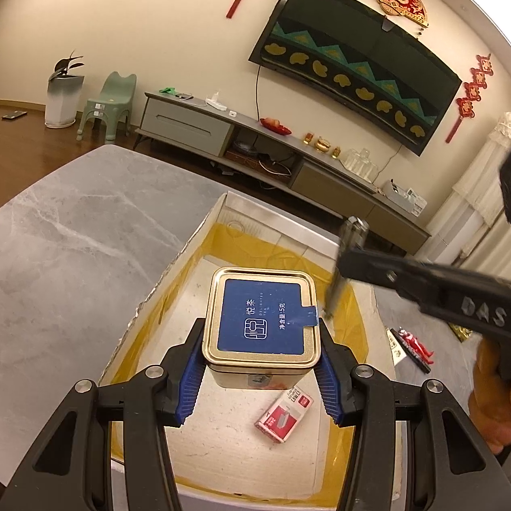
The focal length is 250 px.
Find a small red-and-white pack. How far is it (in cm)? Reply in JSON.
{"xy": [277, 422], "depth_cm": 22.4}
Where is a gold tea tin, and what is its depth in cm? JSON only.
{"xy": [262, 323], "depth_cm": 9.9}
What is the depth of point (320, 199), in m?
1.58
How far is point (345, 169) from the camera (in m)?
1.59
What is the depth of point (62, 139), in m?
1.27
